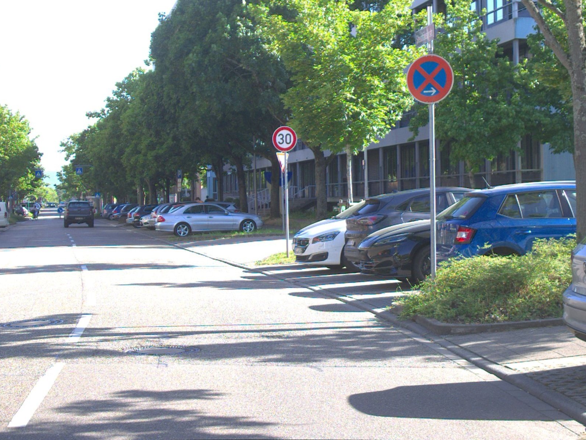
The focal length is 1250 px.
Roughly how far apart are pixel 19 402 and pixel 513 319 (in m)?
6.18

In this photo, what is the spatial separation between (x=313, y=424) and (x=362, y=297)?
10395mm

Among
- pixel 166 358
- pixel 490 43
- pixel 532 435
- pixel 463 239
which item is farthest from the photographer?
pixel 490 43

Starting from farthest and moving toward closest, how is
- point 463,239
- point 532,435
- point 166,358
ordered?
point 463,239
point 166,358
point 532,435

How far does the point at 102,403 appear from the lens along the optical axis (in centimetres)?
928

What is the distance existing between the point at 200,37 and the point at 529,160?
14845mm

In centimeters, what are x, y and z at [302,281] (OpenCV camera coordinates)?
(18, 113, 2350)

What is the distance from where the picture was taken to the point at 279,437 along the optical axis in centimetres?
805

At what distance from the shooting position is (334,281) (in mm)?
22930

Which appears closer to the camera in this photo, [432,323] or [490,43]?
[432,323]

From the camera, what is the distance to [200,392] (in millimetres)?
9797

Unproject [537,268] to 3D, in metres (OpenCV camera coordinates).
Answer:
(2.78, 0.54, 14.31)

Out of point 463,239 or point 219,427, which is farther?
point 463,239

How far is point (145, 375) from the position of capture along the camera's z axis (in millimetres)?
10742

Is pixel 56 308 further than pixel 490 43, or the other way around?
pixel 490 43

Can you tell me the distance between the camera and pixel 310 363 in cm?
1159

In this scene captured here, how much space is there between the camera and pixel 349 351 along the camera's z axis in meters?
12.5

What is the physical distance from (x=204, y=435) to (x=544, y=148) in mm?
48957

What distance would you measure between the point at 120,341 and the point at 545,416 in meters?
5.52

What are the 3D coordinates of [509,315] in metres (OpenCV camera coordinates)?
(2.35, 1.04, 13.70)

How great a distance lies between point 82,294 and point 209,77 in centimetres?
2978

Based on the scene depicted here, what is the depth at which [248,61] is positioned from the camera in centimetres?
5929

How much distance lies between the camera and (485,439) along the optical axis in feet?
26.4
